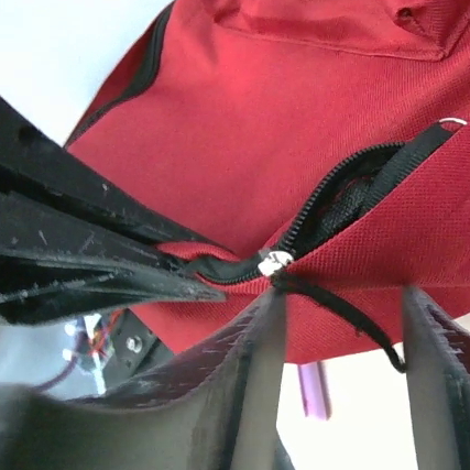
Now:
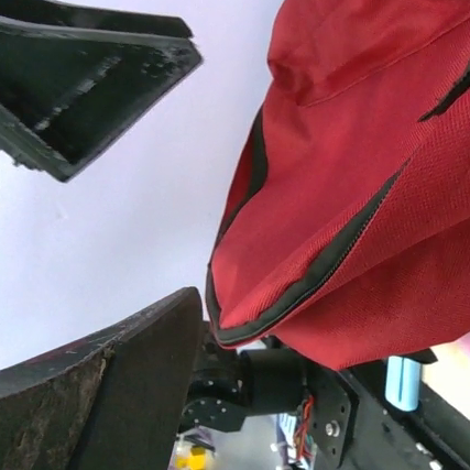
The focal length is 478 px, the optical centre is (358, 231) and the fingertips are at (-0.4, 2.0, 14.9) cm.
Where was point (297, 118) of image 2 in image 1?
[209, 35]
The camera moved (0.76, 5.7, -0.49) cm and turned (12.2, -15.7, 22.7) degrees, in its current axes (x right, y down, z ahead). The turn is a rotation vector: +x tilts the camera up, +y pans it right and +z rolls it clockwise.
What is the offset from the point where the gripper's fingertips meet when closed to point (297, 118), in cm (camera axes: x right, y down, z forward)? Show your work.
Same point in image 1: (209, 35)
Lens distortion: small
Without the rotation = (209, 35) rotated by (-12.2, 15.7, -22.7) degrees = (308, 191)
Shift in y = 191 - 118 = 73 px
Pixels from centre = 191 - 231 = -40 px
Depth = (focal length * move down - pixels from centre * move ahead) / shift = (478 * 5.7 - (-40) * (-0.49)) / 73 = (2724.6 - 19.6) / 73 = 2705 / 73 = 37.1 cm
Right of the camera = (x - centre x) * depth / focal length = (297 - 358) * 37.1 / 478 = -4.7 cm
Down from the camera = (y - centre y) * depth / focal length = (118 - 231) * 37.1 / 478 = -8.8 cm
From the fingertips = (right, down, depth) - fingertips = (-4.7, -8.8, 37.1) - (-0.4, 2.0, 14.9) = (-4.3, -10.8, 22.2) cm
Is that point where the fingertips would close? no
